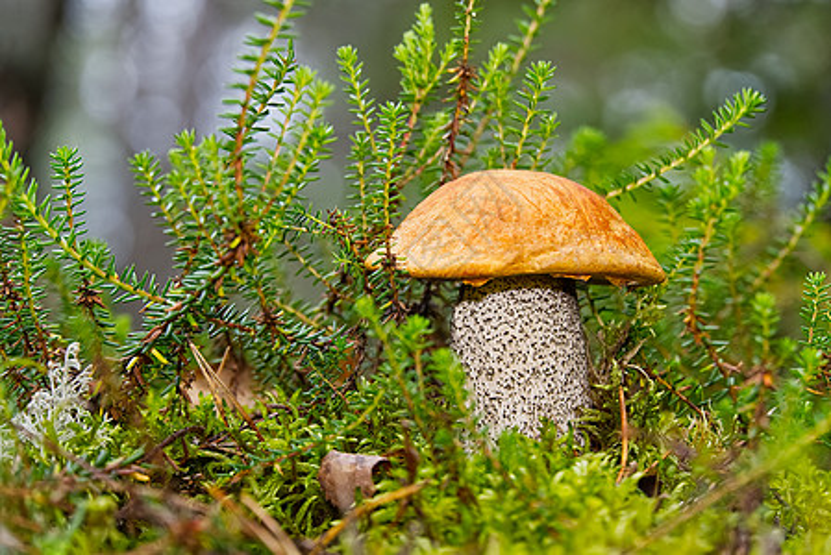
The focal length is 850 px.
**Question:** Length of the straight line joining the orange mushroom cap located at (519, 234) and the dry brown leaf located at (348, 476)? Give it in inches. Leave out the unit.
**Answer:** 3.2

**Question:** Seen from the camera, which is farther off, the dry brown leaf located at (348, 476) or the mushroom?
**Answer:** mushroom

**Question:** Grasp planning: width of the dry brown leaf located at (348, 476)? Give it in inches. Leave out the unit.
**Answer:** 0.7

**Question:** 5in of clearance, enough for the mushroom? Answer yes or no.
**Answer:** Yes

